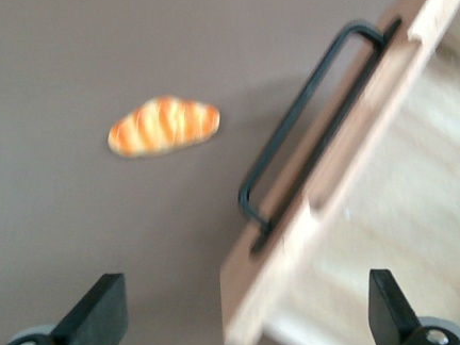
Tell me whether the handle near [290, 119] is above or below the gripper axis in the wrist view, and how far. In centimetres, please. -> 3.3 cm up
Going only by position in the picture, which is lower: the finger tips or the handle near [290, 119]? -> the finger tips
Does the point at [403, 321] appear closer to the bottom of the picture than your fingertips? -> yes
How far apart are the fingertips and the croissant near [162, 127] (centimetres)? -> 36.3 cm
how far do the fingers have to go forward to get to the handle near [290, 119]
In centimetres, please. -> 15.0 cm
